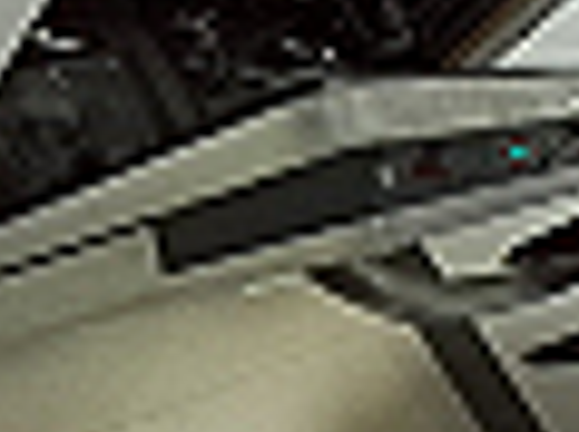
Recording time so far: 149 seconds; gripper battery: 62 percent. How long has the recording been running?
149 seconds.

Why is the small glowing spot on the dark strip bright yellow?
It isn't yellow; it's cyan.

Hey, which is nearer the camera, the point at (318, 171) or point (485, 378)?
the point at (318, 171)

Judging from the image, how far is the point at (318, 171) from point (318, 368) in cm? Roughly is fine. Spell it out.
one hundred thirteen centimetres

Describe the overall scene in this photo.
The photo is a very blurry, tilted close-up of a pale, angled object with a long dark strip set into it. A small bright spot shows on the strip towards the right. The area above is dark and cluttered, and a smooth beige surface fills the lower left.

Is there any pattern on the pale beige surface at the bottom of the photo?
No clear pattern shows on it; it looks mostly plain with soft shading.

